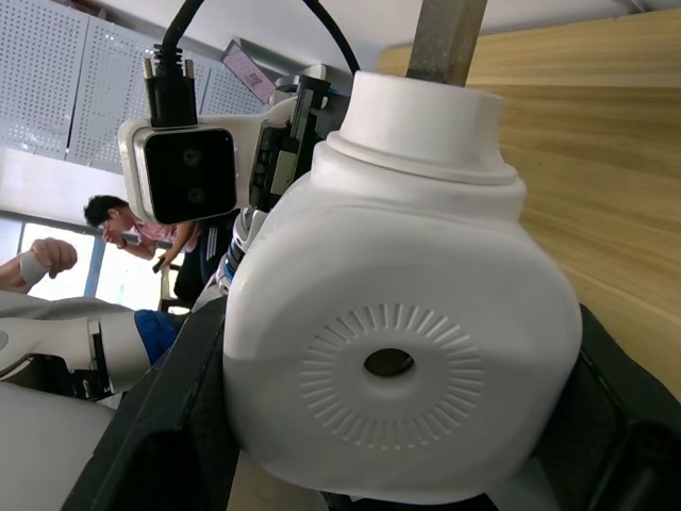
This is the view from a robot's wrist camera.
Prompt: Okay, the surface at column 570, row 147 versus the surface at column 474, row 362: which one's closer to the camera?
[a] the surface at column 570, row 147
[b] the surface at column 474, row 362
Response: [b] the surface at column 474, row 362

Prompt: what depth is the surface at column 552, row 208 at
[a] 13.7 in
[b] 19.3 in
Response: [a] 13.7 in

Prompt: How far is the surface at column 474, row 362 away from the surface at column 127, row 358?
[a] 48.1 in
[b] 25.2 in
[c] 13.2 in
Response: [c] 13.2 in

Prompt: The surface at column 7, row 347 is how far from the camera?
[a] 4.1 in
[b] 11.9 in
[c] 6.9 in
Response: [b] 11.9 in

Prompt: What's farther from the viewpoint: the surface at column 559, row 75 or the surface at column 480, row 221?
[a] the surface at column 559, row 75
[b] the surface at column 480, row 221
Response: [a] the surface at column 559, row 75

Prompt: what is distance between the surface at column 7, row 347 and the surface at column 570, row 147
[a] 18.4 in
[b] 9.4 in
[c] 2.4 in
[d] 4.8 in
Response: [a] 18.4 in

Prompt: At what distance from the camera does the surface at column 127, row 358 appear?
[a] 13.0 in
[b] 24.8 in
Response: [a] 13.0 in

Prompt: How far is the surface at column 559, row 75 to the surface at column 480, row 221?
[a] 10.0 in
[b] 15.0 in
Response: [b] 15.0 in

